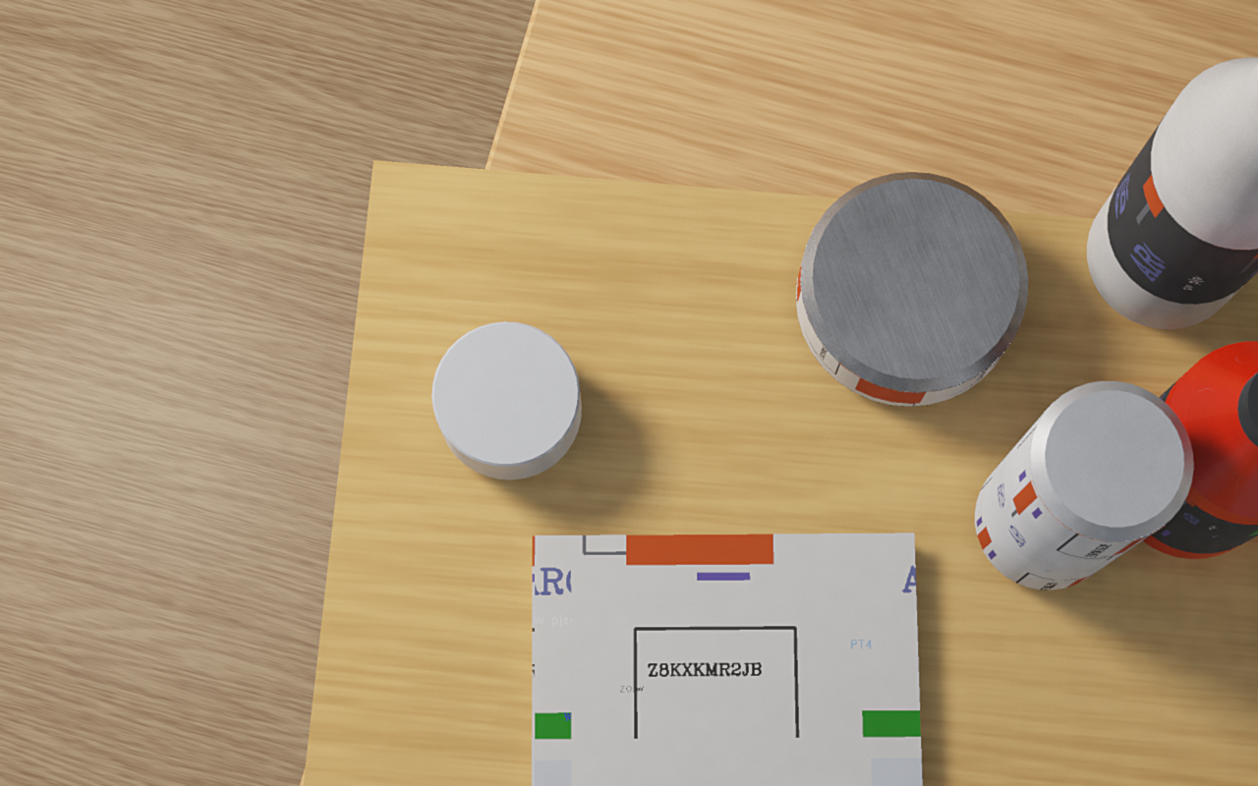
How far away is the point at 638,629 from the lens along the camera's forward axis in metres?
0.87

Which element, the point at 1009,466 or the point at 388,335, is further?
the point at 388,335

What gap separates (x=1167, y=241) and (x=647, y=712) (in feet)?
0.83

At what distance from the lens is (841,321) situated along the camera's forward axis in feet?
2.84

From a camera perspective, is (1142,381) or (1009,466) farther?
(1142,381)

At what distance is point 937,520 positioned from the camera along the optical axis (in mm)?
885

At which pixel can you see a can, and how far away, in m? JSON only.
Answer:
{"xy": [911, 289], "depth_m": 0.867}

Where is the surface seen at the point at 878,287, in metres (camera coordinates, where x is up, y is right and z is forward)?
(0.039, 0.093, 0.867)

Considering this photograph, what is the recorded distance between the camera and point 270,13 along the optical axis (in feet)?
5.68

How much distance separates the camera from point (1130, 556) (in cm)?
88.1

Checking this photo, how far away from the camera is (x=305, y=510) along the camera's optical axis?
1655 millimetres

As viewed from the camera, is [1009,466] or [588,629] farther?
[588,629]

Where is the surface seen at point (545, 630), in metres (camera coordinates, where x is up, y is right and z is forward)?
(-0.088, -0.031, 0.867)

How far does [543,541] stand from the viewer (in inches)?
34.39

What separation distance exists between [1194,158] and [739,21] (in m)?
0.23

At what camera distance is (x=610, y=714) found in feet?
2.82

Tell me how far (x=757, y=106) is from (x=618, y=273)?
0.287ft

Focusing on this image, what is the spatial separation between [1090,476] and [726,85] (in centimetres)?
25.1
